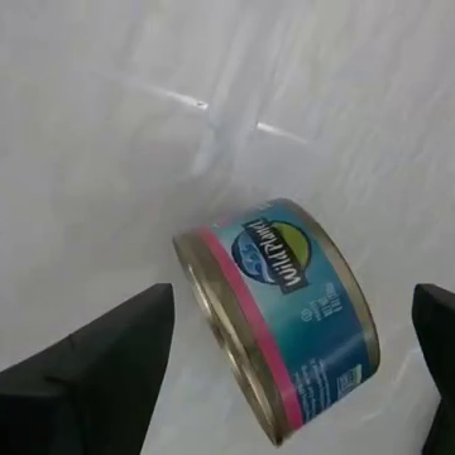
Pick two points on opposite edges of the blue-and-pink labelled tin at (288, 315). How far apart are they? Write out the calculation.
True size ≈ 7.0 cm
Edge pixels: (238, 214), (333, 404)
Size in pixels = √((333 - 238)² + (404 - 214)²) = 212 px
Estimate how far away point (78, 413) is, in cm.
6.1
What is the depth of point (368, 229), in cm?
21.5
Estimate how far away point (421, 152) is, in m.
0.216
